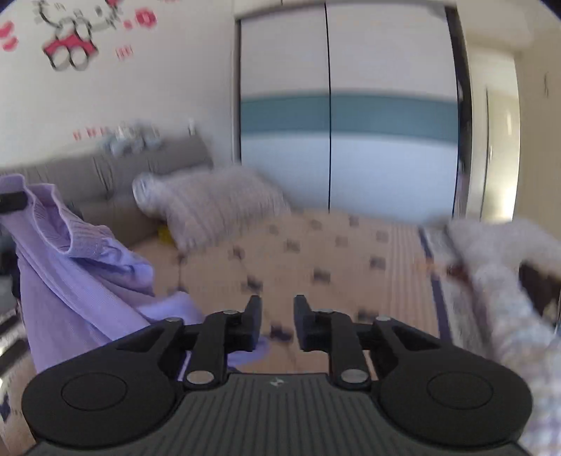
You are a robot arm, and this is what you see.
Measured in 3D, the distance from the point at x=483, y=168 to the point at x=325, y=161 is 5.8 feet.
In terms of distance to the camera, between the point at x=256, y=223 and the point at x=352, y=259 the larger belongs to the point at x=256, y=223.
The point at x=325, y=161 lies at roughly 5.7 feet from the camera.
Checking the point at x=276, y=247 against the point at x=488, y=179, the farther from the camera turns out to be the point at x=488, y=179.
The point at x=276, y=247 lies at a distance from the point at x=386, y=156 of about 3.4 feet.
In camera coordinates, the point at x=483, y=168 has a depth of 6.4 feet.
